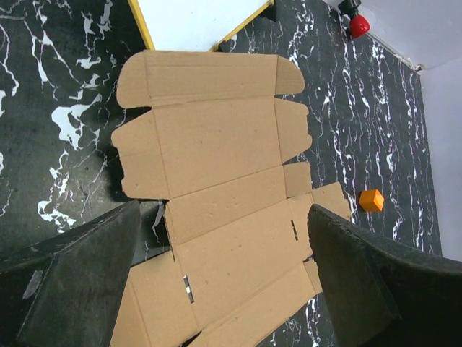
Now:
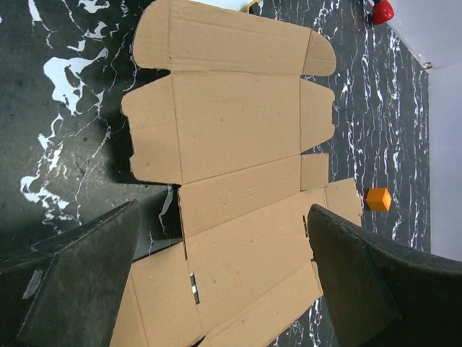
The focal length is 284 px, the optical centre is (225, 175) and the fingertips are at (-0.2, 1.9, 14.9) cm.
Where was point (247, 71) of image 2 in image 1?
[221, 98]
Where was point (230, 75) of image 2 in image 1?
[205, 104]
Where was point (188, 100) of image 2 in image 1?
[169, 128]
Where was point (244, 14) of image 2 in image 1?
[211, 53]
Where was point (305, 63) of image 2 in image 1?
[276, 84]
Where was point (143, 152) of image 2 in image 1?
[132, 175]
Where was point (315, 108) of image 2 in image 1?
[291, 122]
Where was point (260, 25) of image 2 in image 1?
[228, 60]
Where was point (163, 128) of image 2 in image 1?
[148, 154]
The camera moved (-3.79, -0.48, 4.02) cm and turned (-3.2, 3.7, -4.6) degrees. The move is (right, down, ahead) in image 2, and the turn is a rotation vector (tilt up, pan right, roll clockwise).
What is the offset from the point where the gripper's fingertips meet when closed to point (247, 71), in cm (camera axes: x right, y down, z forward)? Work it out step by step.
Match in image 1: (221, 98)
Lens distortion: small
Without the rotation = (221, 98) rotated by (3.2, -3.7, 4.6) degrees = (209, 80)
Parallax in x = 209 - 247 = -38 px
Pixels from centre = 209 - 225 = -16 px
Depth = (focal length * move right - pixels from centre * move ahead) / parallax = (284 * (-3.79) - (-16) * 4.02) / (-38) = (-1076.36 - (-64.32)) / (-38) = -1012.04 / (-38) = 26.6 cm
Right of the camera = (x - centre x) * depth / focal length = (247 - 225) * 26.6 / 284 = 2.1 cm
Down from the camera = (y - centre y) * depth / focal length = (71 - 175) * 26.6 / 284 = -9.7 cm
Offset = (right, down, depth) - fingertips = (2.1, -9.7, 26.6) - (-0.2, 1.9, 14.9) = (2.3, -11.6, 11.7) cm
Would closing now pinch that exact spot? no
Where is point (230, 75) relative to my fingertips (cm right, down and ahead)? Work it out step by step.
Match in image 1: (205, 104)
Lens distortion: small
Without the rotation = (205, 104) rotated by (3.2, -3.7, 4.6) degrees = (193, 84)
Parallax in x = 193 - 230 = -37 px
Pixels from centre = 193 - 225 = -32 px
Depth = (focal length * move right - pixels from centre * move ahead) / parallax = (284 * (-3.79) - (-32) * 4.02) / (-37) = (-1076.36 - (-128.64)) / (-37) = -947.72 / (-37) = 25.6 cm
Right of the camera = (x - centre x) * depth / focal length = (230 - 225) * 25.6 / 284 = 0.5 cm
Down from the camera = (y - centre y) * depth / focal length = (75 - 175) * 25.6 / 284 = -9.0 cm
Offset = (right, down, depth) - fingertips = (0.5, -9.0, 25.6) - (-0.2, 1.9, 14.9) = (0.7, -10.9, 10.7) cm
Would closing now pinch that exact spot? no
